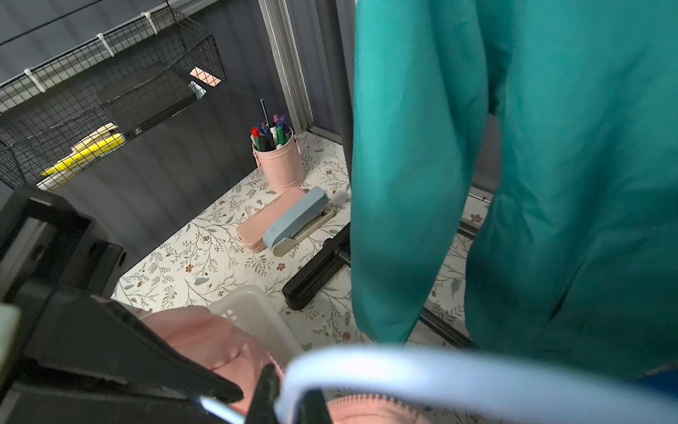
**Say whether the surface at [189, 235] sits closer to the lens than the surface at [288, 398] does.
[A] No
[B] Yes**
A

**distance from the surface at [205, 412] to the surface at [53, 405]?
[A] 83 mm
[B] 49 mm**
B

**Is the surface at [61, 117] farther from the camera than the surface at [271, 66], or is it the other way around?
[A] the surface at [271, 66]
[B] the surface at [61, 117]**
A

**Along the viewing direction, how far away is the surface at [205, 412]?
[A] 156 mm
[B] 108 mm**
B

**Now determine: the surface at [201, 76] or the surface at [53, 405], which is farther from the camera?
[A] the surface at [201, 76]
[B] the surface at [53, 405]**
A

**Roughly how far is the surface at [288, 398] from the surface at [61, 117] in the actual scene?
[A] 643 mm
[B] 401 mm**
A

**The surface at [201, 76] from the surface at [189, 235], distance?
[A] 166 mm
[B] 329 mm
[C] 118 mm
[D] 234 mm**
B

